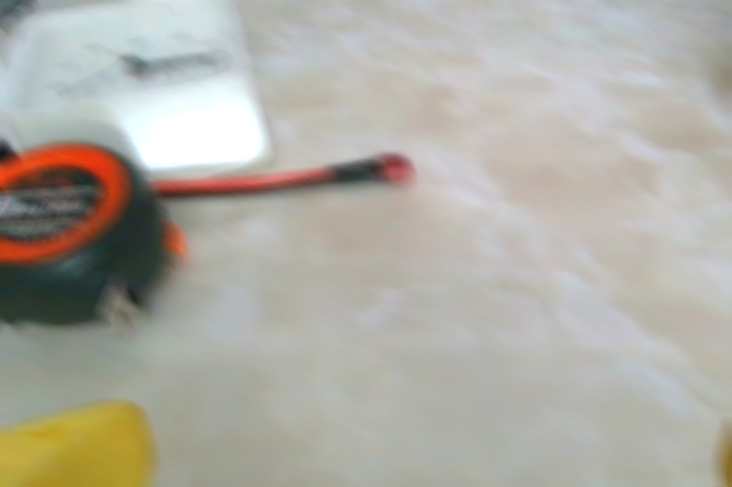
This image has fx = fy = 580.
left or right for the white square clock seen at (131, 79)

Left.

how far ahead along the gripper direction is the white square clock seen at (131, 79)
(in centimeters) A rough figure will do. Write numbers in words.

Fifteen centimetres.

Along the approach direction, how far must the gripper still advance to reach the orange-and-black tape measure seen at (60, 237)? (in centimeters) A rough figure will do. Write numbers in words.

Seven centimetres.

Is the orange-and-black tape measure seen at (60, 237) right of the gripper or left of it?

Left.

